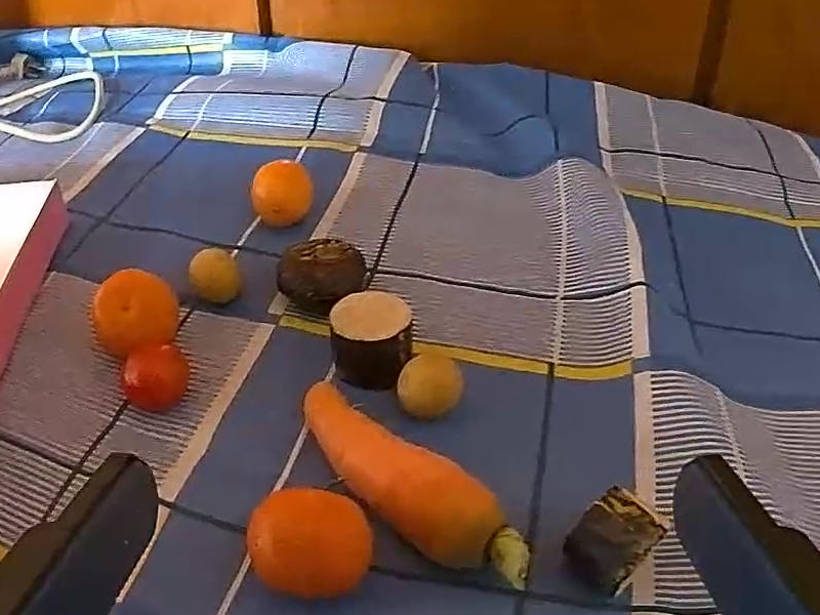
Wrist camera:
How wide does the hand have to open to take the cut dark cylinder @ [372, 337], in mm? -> Best guess: 33 mm.
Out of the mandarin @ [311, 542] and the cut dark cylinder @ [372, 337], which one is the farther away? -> The cut dark cylinder is further away.
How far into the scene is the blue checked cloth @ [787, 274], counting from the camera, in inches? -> 12.8 in from the camera.
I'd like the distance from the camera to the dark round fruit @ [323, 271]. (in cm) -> I'd estimate 29.5 cm.
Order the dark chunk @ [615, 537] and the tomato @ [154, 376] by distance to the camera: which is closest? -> The nearer one is the dark chunk.
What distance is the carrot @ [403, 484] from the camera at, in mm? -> Depth: 201 mm.
